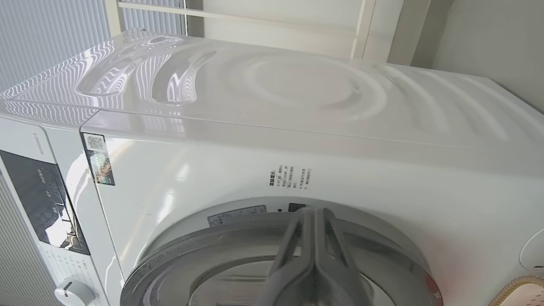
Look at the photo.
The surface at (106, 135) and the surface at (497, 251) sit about 53 centimetres from each other.
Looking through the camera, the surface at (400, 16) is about 107 centimetres away.
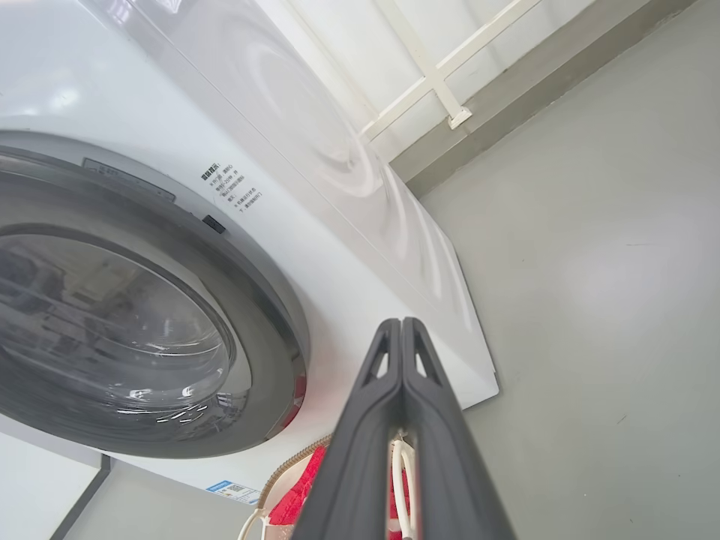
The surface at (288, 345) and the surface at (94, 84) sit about 28 centimetres from each other.
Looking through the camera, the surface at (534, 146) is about 90 centimetres away.
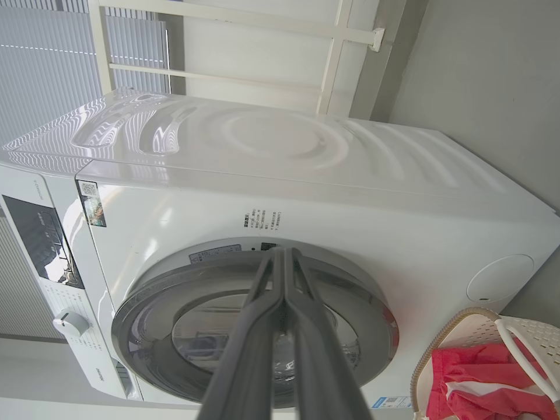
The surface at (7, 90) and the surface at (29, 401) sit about 176 centimetres from each other.
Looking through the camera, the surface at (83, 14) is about 95 centimetres away.
